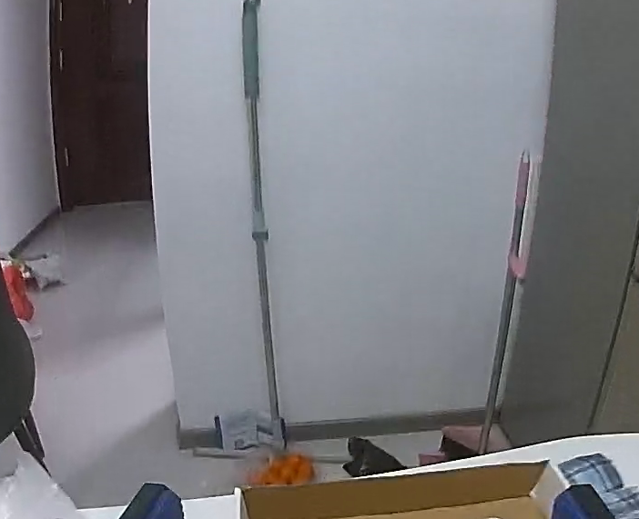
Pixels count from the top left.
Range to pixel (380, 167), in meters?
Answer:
Roughly 1.31 metres from the viewpoint.
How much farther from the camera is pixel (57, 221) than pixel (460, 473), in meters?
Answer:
About 3.25 metres.
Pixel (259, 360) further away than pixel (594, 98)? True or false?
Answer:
true
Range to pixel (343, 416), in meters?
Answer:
1.55 metres.
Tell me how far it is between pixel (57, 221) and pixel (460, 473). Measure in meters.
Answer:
The distance is about 3.81 metres.
